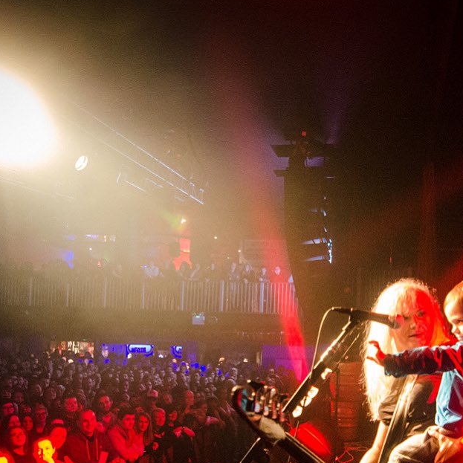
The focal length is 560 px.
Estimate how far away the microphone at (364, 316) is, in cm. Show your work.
Opposite edges: (329, 310), (400, 323)
True size across the line of sight ≈ 27.0 cm
Size in the image = sqrt((400 - 329)^2 + (323 - 310)^2) = 72 px
Depth = focal length * true size / size in the image = 560 * 27.0 / 72 = 210.0 cm
